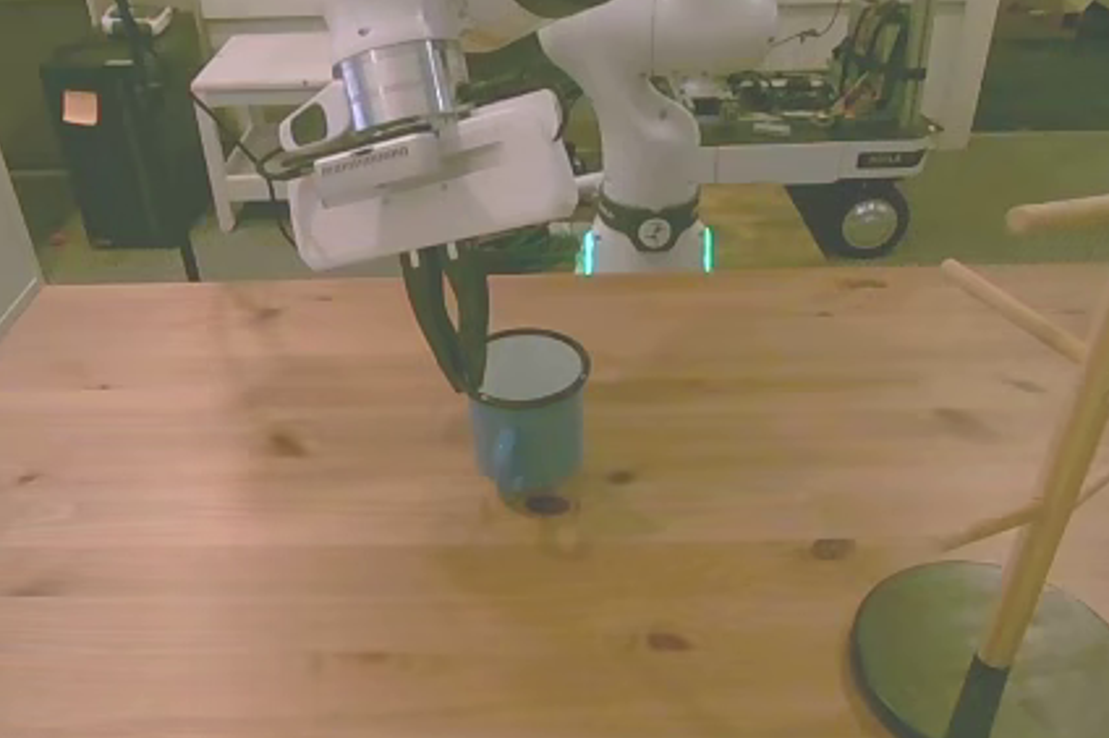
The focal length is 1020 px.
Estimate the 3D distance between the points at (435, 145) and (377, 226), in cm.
6.9
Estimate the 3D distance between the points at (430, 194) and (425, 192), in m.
0.004
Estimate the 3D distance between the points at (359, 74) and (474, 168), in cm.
9.3
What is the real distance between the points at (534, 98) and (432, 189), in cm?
8.8
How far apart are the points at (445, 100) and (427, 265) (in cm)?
10.9
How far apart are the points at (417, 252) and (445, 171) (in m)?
0.060
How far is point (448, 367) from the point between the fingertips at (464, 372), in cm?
1.4
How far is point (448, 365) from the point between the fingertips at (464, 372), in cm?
1.4
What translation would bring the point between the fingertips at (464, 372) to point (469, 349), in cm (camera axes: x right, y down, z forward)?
0.4, -1.6, -1.7
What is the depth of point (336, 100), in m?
0.661
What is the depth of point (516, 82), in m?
0.645
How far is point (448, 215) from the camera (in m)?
0.665
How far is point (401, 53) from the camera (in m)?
0.637
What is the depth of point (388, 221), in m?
0.684
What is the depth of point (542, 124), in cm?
63.6
